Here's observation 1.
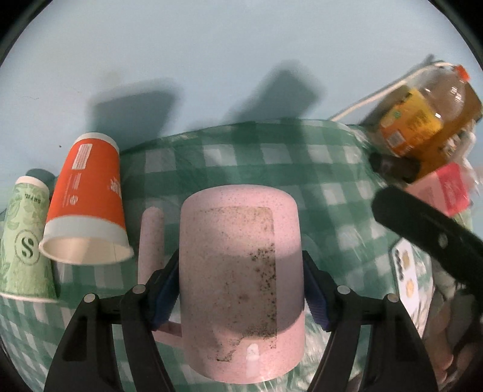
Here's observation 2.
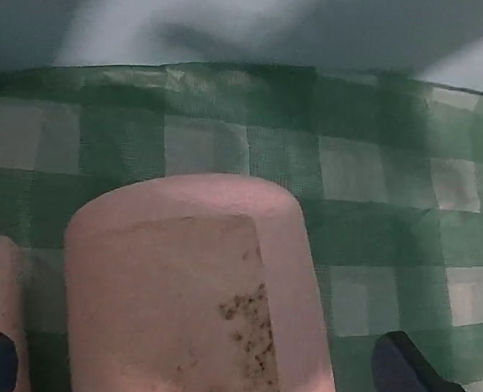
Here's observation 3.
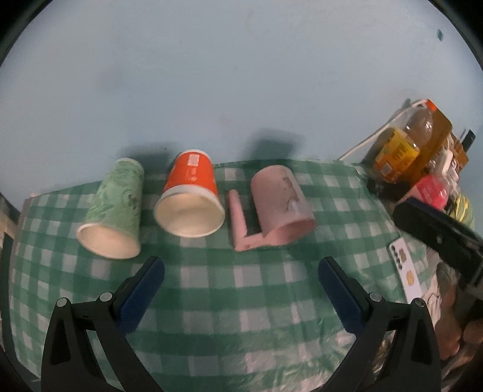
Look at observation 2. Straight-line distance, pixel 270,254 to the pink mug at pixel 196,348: 27mm.
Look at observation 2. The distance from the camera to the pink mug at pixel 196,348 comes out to 84mm.
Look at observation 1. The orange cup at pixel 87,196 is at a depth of 99mm.
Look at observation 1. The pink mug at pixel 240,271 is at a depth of 71mm.
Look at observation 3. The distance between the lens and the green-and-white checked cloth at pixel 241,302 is 210mm.
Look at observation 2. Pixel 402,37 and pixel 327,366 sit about 149mm from each other.
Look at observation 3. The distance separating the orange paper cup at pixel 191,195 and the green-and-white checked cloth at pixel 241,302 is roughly 144mm.
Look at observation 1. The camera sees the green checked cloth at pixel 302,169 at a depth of 219mm.
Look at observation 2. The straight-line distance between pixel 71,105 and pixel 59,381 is 103mm.
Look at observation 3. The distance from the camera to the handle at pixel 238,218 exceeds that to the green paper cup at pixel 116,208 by 80mm.
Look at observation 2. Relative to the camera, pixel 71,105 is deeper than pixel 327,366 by 59mm.
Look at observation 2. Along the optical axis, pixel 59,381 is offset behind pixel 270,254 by 34mm.
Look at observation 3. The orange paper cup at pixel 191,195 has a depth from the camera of 191mm.
